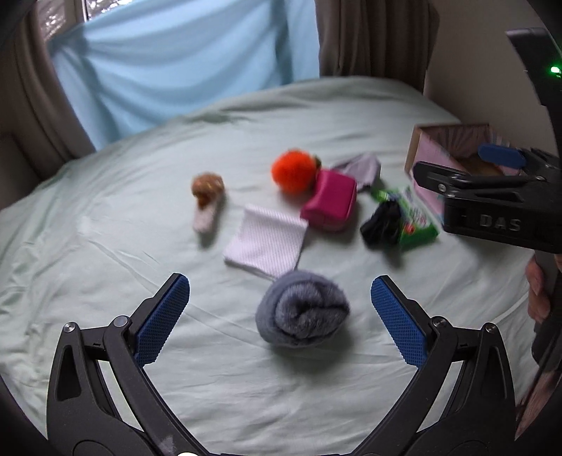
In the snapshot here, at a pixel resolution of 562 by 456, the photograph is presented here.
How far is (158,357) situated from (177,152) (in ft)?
1.583

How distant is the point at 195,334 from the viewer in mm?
225

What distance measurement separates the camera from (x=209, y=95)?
85.2cm

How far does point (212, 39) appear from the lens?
26.07 inches

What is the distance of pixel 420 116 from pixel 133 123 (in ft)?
3.977

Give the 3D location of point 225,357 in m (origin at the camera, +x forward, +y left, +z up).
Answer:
(0.205, 0.065, -0.165)

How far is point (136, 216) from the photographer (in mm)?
373

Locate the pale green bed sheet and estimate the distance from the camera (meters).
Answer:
[105, 246], 0.328 meters

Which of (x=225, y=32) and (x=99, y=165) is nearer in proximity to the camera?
(x=99, y=165)

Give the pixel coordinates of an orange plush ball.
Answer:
(293,172)

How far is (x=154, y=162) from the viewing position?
49.8cm

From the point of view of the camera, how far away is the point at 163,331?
0.265 ft

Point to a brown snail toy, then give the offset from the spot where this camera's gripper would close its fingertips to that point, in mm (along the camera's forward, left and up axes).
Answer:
(206, 196), offset (207, 122, 65)

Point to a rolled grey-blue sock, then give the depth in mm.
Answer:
(303,314), 172 mm

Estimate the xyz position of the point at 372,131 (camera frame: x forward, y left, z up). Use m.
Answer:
(0.480, -0.227, 0.210)

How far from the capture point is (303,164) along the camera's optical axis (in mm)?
334

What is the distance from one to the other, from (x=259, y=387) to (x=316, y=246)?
0.201 metres

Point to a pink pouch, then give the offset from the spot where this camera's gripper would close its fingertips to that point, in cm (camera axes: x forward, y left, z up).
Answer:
(330, 205), offset (16.5, -6.8, 4.8)

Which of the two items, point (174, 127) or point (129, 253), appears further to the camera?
point (174, 127)

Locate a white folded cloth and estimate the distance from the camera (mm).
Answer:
(266, 244), 302 mm

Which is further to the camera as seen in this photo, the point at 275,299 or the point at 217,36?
the point at 217,36

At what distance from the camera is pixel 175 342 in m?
0.215

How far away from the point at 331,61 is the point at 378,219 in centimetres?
74.1
